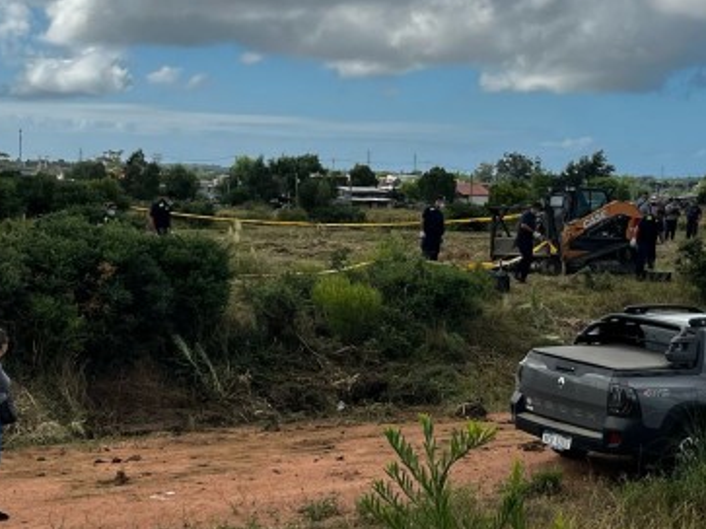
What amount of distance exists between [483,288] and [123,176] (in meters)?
57.9

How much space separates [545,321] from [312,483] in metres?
10.5

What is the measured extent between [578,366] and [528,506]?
1966 millimetres

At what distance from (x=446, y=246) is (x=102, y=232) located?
886 inches

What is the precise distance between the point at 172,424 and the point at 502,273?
10.7 meters

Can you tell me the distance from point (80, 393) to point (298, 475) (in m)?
4.46

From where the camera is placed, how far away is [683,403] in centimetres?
1107

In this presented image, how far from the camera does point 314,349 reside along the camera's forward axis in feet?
61.3

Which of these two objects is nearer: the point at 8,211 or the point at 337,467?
the point at 337,467

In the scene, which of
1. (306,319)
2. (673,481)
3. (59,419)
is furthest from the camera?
(306,319)

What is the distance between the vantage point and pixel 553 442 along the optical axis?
37.9 feet

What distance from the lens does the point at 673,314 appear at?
12584 mm

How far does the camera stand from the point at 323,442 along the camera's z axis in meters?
15.0

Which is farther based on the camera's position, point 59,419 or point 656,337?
point 59,419

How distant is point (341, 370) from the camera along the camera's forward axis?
60.2 ft

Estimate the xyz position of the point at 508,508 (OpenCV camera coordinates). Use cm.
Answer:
(80, 126, 606)

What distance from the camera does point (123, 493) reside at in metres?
11.7

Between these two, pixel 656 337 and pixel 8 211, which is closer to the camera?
pixel 656 337

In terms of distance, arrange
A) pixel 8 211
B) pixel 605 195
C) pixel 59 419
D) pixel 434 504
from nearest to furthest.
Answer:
pixel 434 504 < pixel 59 419 < pixel 8 211 < pixel 605 195

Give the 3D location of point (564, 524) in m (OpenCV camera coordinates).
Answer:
(1.18, 1.45, 6.53)

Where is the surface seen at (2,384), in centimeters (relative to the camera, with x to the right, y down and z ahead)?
(-301, 103, 1040)

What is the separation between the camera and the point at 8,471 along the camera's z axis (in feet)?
42.1

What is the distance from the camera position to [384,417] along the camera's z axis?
55.6 ft
